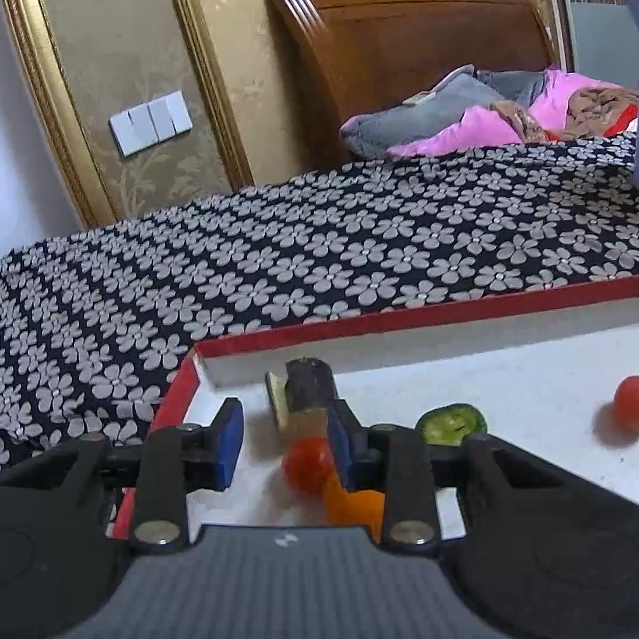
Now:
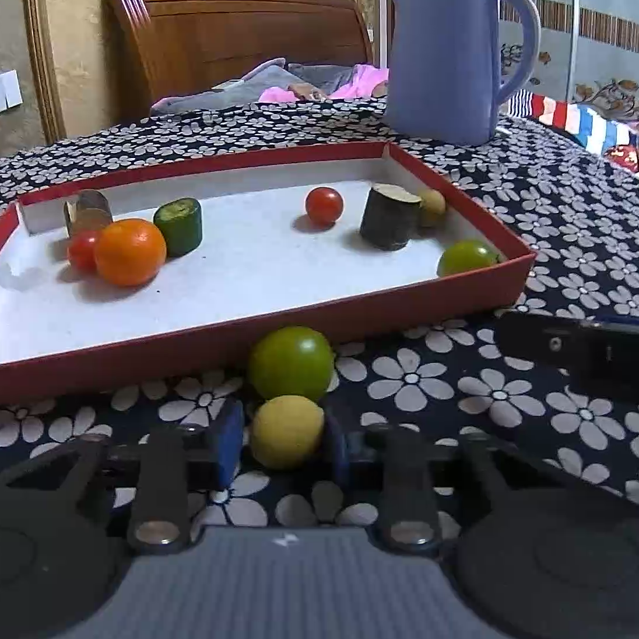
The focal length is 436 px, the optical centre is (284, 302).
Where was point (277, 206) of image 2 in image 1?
[564, 379]
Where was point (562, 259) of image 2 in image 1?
out of view
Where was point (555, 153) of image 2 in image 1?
out of view
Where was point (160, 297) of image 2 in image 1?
hidden
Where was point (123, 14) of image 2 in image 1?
[295, 24]
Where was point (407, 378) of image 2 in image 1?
out of view
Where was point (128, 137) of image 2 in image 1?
[332, 195]
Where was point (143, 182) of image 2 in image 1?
[383, 333]
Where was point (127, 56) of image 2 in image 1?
[305, 70]
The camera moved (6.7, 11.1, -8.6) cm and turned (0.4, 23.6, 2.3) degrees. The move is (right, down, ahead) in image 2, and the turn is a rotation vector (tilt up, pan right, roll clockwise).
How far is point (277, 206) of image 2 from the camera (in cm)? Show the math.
In image 1: (564, 379)
Lens distortion: too large to triangulate
Estimated depth ≈ 32.2 cm
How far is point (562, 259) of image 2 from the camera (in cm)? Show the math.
In image 1: out of view, so can't triangulate
Estimated depth ≈ 27.0 cm
